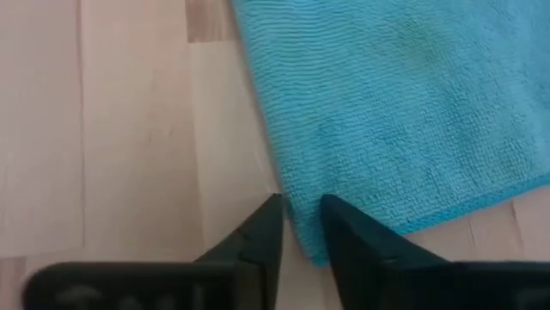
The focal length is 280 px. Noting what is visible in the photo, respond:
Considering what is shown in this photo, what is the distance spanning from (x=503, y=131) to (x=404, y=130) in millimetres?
41

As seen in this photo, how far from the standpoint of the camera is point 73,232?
100 mm

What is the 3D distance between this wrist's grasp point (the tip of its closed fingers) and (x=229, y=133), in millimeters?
40

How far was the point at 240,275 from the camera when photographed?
1.50 inches

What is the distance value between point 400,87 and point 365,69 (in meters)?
0.016

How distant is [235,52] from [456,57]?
0.302 ft

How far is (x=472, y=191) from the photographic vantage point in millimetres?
108

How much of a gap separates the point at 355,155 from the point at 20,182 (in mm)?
124

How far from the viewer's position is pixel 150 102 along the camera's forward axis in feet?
0.358

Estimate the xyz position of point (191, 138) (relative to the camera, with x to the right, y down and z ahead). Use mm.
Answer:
(-33, -7, 109)

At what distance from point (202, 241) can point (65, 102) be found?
0.246ft

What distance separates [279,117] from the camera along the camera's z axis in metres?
0.105

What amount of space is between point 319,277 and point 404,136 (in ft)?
0.209

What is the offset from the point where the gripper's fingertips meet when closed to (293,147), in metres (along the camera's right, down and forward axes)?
(-0.004, -0.022, -0.005)

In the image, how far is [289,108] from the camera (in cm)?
10.6

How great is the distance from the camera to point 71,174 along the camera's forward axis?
0.338ft

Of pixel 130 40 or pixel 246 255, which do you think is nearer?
pixel 246 255

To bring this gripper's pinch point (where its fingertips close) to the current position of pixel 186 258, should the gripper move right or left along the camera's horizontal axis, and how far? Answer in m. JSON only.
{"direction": "left", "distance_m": 0.044}

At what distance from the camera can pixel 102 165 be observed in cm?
10.4

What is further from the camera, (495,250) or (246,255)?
(495,250)

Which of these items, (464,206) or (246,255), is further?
(464,206)

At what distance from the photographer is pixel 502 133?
0.111 meters

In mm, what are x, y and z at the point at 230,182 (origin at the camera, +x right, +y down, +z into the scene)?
(-17, 10, 108)

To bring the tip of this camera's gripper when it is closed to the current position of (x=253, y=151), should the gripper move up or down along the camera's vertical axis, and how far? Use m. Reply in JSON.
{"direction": "up", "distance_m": 0.020}

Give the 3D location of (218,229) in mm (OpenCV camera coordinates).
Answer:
(-22, 27, 105)
